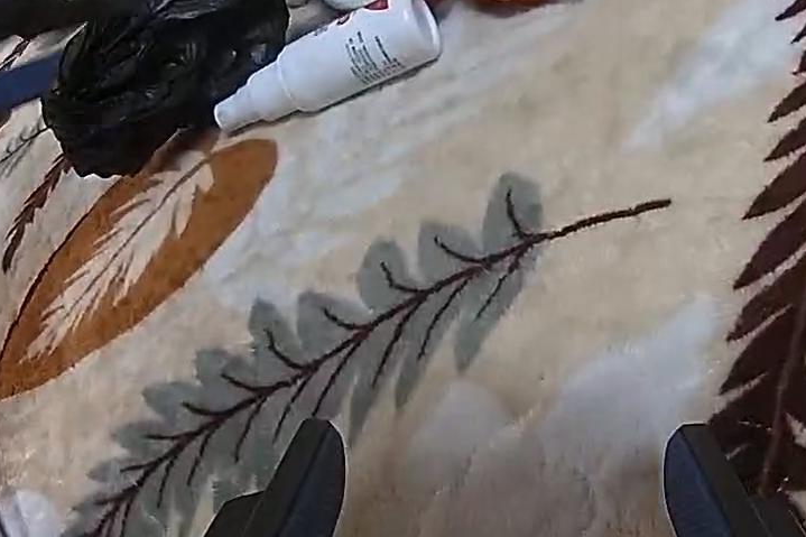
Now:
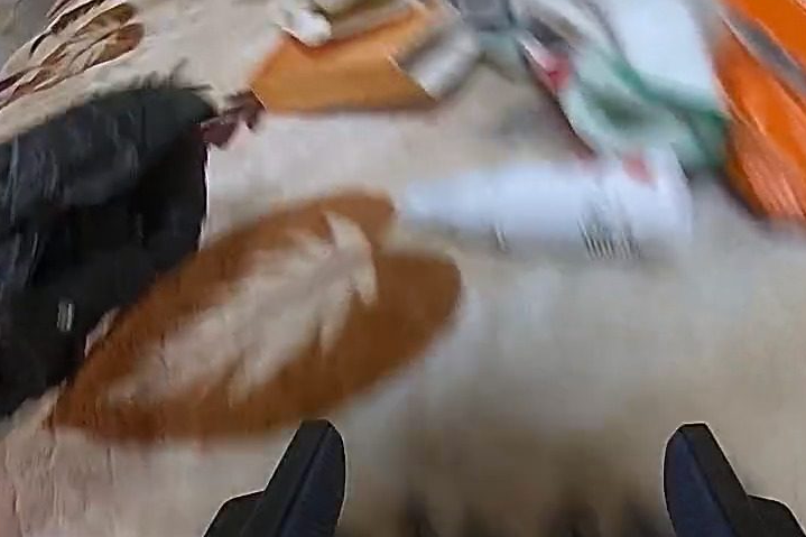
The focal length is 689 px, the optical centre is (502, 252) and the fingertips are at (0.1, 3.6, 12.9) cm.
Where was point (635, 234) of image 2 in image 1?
[386, 49]
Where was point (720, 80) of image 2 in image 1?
out of view
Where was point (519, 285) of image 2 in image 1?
[316, 126]
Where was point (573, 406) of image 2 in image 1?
[372, 187]
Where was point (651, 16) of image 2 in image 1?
out of view
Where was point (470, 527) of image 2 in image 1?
[307, 305]
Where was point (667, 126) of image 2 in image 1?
out of view
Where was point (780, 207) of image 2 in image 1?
out of view
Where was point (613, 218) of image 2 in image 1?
[368, 45]
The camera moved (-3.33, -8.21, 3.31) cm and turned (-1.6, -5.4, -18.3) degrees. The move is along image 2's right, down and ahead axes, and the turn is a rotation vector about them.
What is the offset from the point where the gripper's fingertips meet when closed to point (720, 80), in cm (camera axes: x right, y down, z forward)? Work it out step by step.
Same point in image 1: out of view, so can't triangulate
Depth: about 20.6 cm
Right of the camera: about 6.9 cm
Down from the camera: about -5.5 cm
From the fingertips = (right, down, depth) - fingertips = (6.9, -5.5, 20.6) - (0.1, 3.6, 12.9) = (6.8, -9.1, 7.7) cm
Between the fingers? no
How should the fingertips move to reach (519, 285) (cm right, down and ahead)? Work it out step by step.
Same point in image 1: (316, 126)
Lens distortion: small
With the camera's turn undone = (316, 126) rotated by (1.6, 5.4, 18.3) degrees = (433, 67)
Disparity in y = 67 - 285 = -218 px
Pixels from centre = 67 - 252 = -185 px
Depth = (focal length * move down - pixels from centre * move ahead) / disparity = (689 * (-8.21) - (-185) * 3.31) / (-218) = (-5656.69 - (-612.35)) / (-218) = -5044.34 / (-218) = 23.1 cm
Right of the camera = (x - centre x) * depth / focal length = (519 - 502) * 23.1 / 689 = 0.6 cm
Down from the camera = (y - centre y) * depth / focal length = (285 - 252) * 23.1 / 689 = 1.1 cm
From the fingertips = (right, down, depth) - fingertips = (0.6, 1.1, 23.1) - (0.1, 3.6, 12.9) = (0.5, -2.5, 10.2) cm
Between the fingers? no
